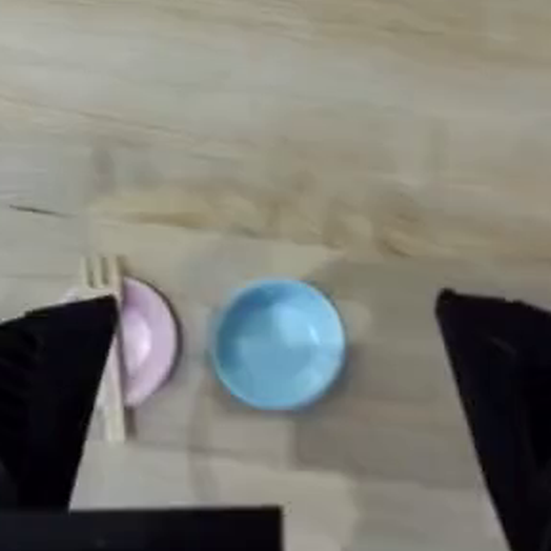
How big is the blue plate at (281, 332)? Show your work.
True size ≈ 7.9 cm
Opposite edges: (212, 345), (346, 345)
Size in the image = 346 - 212 = 134 px
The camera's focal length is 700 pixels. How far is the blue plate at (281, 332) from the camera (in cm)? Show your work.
Distance = focal length * true size / size in the image = 700 * 7.9 / 134 = 41.3 cm
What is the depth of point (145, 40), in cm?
44.6
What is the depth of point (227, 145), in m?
0.437
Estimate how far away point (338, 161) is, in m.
0.433
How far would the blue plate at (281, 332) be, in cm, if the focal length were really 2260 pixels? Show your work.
Distance = focal length * true size / size in the image = 2260 * 7.9 / 134 = 133.2 cm
